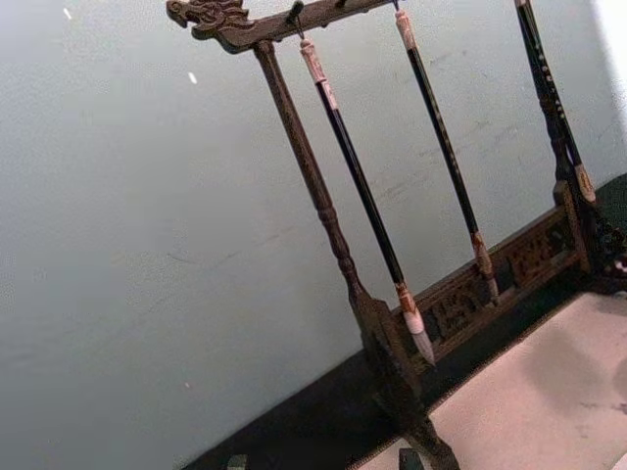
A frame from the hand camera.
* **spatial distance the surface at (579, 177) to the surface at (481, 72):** 20.9 centimeters.
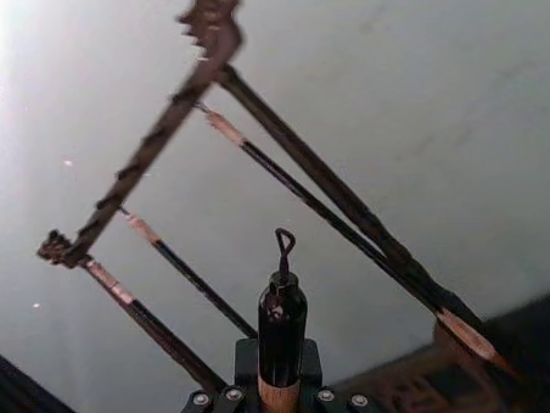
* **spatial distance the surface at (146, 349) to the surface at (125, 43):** 48.9 centimeters.
